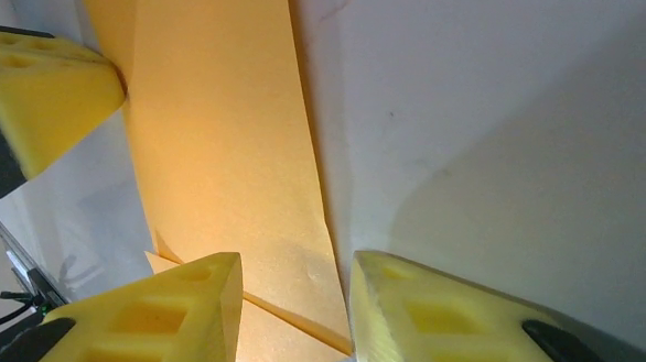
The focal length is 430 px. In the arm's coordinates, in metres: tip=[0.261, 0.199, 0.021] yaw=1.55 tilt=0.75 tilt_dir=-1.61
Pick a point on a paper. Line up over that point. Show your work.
Paper: at (194, 25)
Going straight down, the gripper lands at: (329, 247)
Error right in the picture ≈ -0.044 m
Error up in the picture ≈ 0.044 m
Picture right, in the arm's axes = (cos(yaw), sin(yaw)) = (cos(1.55), sin(1.55)) = (0.021, 1.000)
Picture up, in the arm's axes = (-sin(yaw), cos(yaw)) = (-1.000, 0.021)
Move = error right × picture right + error up × picture up = -0.044 × (0.021, 1.000) + 0.044 × (-1.000, 0.021) = (-0.045, -0.043) m
Target = tip + move = (0.261, 0.199) + (-0.045, -0.043) = (0.216, 0.156) m
Distance to move = √((-0.045)² + (-0.043)²) = 0.062 m
Lined up already (within 0.02 m)? 0.062 ≥ 0.02, so no
